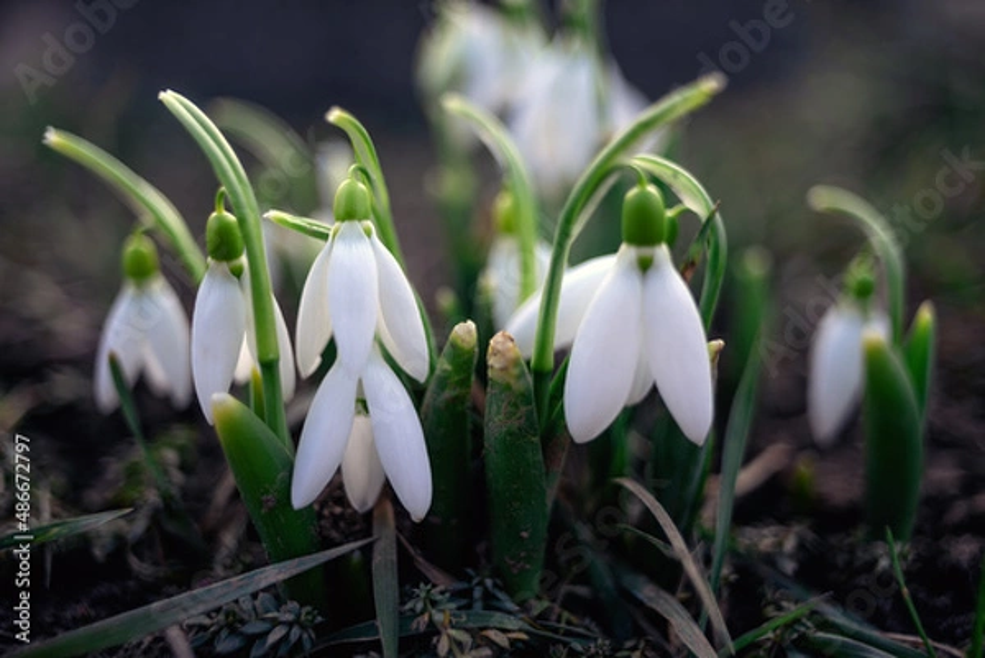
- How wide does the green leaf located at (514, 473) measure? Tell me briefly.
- 7 mm or so.
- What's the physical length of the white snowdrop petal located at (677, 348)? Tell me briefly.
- I make the white snowdrop petal located at (677, 348) about 24 mm.
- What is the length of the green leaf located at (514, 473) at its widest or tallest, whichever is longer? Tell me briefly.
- I'd say 33 mm.
